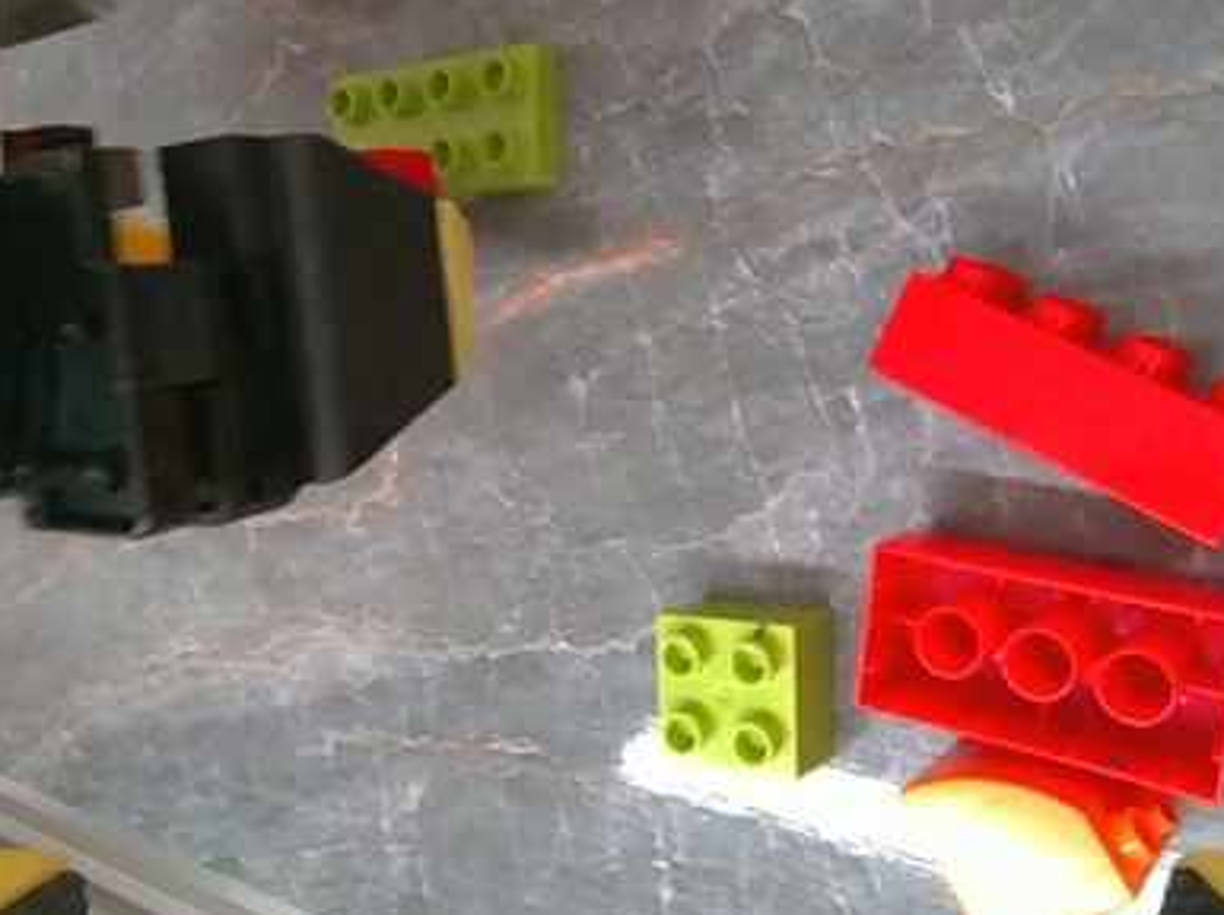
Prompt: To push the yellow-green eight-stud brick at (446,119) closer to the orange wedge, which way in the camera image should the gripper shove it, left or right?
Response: right

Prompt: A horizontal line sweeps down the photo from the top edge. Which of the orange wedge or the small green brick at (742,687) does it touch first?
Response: the small green brick

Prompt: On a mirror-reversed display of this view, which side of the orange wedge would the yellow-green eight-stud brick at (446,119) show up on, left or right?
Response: right

